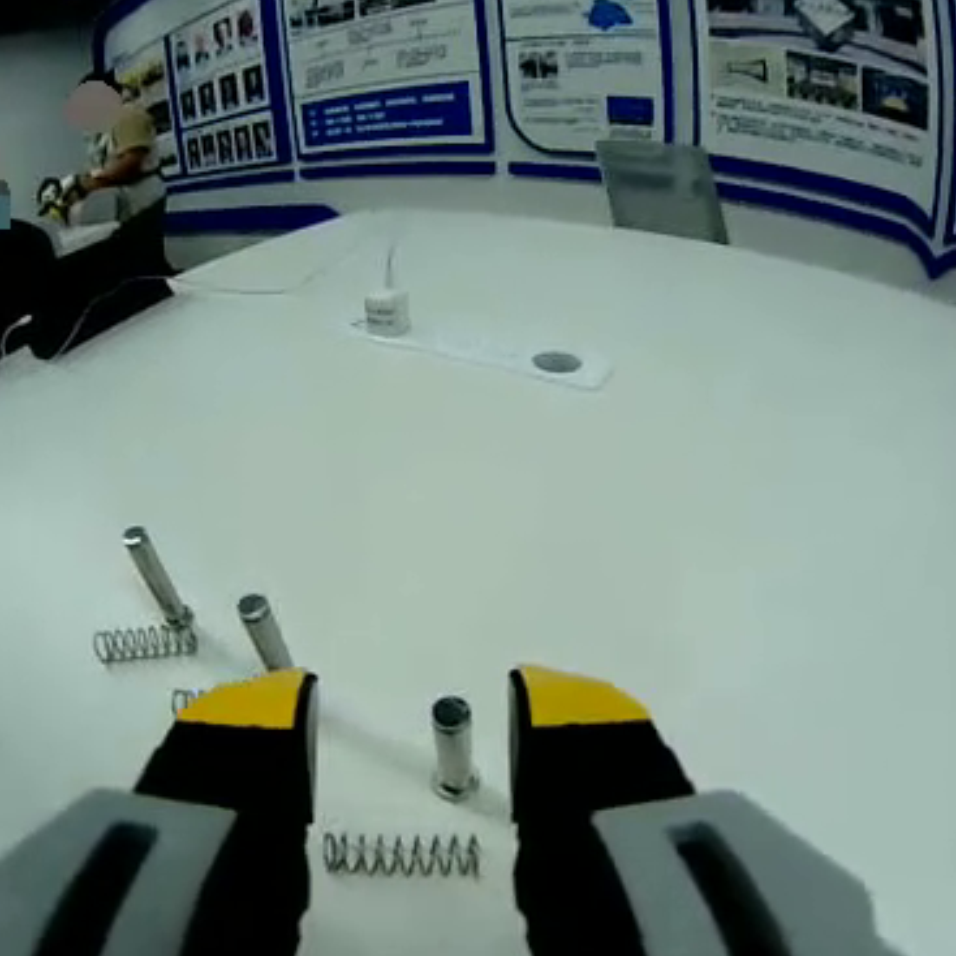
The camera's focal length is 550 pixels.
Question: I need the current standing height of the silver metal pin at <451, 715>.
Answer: Around 5.8 cm

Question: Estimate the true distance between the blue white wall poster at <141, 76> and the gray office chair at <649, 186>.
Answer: Around 375.8 cm

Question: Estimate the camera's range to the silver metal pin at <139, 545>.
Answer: Around 21.1 cm

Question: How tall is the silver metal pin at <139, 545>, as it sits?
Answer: Around 5.7 cm

